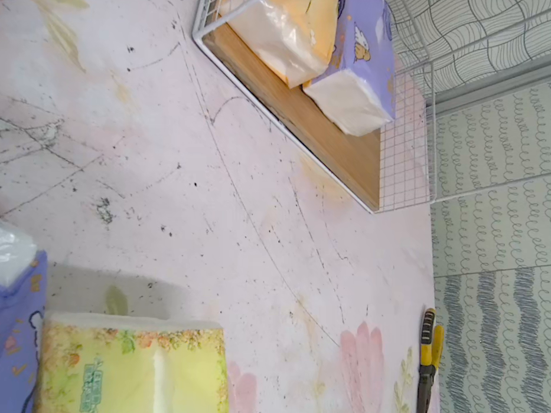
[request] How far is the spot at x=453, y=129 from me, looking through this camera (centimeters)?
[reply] Depth: 82.6 cm.
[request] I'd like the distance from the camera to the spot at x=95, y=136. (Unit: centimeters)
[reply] It's 22.7 cm away.
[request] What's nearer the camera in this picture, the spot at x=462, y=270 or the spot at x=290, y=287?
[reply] The spot at x=290, y=287 is closer.
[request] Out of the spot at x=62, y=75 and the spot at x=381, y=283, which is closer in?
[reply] It's the spot at x=62, y=75.
